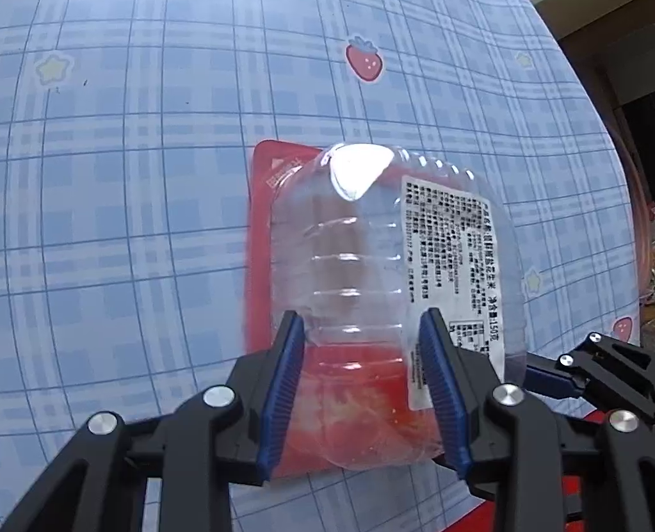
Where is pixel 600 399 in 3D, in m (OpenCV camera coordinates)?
(0.138, 0.074, 0.161)

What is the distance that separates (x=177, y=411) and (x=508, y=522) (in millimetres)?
67

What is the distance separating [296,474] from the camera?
0.150 m

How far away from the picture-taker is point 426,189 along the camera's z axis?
5.44 inches

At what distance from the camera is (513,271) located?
0.157 m

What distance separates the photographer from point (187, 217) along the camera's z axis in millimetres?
145

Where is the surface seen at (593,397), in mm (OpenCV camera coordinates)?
(136, 73, 164)

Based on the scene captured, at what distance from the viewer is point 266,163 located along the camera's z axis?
16.4 cm

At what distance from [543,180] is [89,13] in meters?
0.309

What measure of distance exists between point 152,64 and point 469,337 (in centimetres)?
17.2

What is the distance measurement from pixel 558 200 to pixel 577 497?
0.720ft

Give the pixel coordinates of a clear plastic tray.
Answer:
[380, 276]

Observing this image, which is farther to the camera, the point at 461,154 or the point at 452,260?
the point at 461,154

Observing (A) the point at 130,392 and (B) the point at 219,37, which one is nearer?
(A) the point at 130,392

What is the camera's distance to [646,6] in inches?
41.53

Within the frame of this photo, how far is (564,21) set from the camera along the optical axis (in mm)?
1239

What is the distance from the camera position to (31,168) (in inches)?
4.57

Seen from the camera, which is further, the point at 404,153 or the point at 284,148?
the point at 284,148
